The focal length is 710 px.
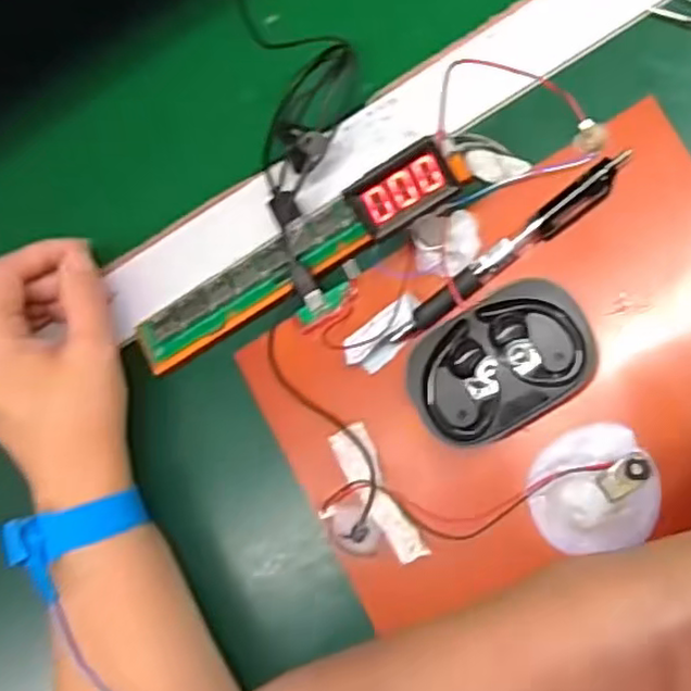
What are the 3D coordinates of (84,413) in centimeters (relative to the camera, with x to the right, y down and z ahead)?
(-12.0, 3.2, 40.0)

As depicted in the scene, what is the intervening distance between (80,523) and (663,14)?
0.388 meters

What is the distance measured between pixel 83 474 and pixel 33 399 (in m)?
0.044

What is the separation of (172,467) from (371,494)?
0.121 m

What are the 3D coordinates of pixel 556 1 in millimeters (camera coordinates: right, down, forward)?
(115, -186, 359)

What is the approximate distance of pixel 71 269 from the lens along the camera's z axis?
1.386 ft

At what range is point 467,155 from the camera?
1.202ft

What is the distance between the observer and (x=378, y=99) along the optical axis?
0.395 metres

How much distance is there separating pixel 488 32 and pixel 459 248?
0.125m

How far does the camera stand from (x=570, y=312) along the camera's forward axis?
309 mm

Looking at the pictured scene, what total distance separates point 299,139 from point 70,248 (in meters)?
0.144

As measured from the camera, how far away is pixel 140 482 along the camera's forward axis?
0.420m

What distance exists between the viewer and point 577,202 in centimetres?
32.9

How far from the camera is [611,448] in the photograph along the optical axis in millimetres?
319

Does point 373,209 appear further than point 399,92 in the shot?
No

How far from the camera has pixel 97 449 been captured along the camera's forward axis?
0.404 meters

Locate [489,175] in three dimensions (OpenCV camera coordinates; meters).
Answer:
(0.078, -0.090, 0.361)

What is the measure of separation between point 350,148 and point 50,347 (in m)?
0.180

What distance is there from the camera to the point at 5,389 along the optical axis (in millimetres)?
388
